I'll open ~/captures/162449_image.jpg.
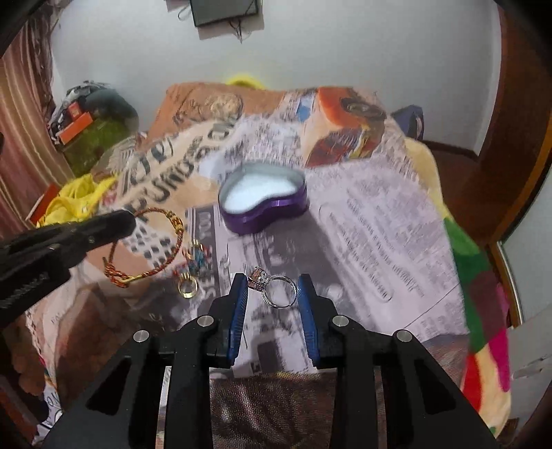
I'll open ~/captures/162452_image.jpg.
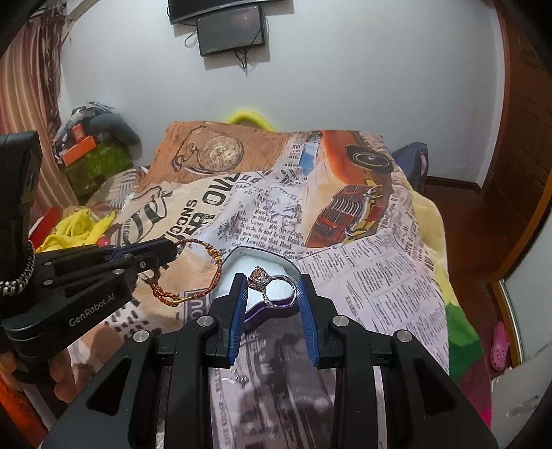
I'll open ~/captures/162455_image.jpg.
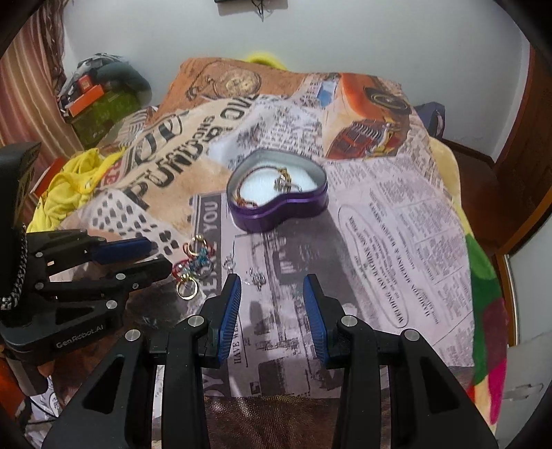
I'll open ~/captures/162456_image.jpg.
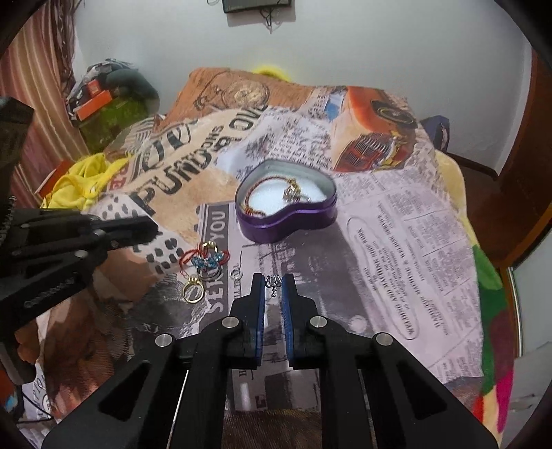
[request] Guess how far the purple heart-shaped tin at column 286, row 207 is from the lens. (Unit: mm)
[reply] 186 mm.
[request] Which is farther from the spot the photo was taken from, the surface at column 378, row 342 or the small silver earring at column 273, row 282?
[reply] The small silver earring at column 273, row 282.
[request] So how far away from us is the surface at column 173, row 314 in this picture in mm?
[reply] 148 mm.
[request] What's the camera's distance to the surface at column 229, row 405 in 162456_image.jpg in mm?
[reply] 98 mm.
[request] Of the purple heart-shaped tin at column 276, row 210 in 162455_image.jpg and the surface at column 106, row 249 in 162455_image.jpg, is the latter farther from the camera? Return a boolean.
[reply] False
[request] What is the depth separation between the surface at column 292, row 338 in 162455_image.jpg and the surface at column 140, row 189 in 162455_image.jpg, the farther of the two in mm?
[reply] 75 mm.
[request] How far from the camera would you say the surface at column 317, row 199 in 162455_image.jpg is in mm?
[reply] 197 mm.
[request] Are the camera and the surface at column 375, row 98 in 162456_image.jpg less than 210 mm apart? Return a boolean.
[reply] False
